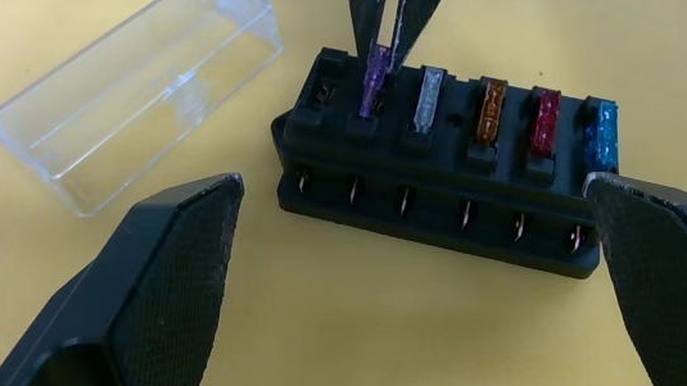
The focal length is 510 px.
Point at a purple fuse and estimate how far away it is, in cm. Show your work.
Position in the image: (379, 62)
Endpoints: (360, 115), (384, 46)
Size in pixels = √((384 - 360)² + (115 - 46)²) = 73 px
Real size ≈ 2.1 cm
Depth = focal length × real size / size in pixels = 510 × 2.1 / 73 = 14.7 cm
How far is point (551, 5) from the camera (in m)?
0.21
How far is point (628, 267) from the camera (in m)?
0.09
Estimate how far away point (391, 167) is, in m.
0.14
